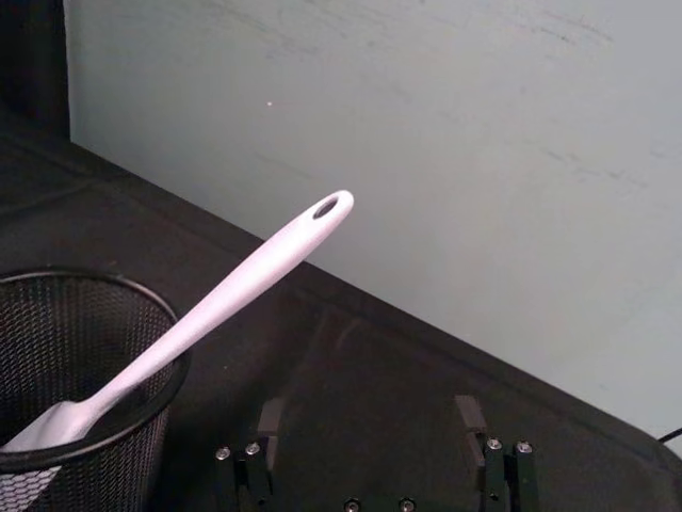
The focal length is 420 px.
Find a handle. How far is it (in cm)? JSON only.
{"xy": [290, 245], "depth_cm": 14.2}
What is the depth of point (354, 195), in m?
0.695
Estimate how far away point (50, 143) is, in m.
0.431
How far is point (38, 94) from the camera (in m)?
0.749
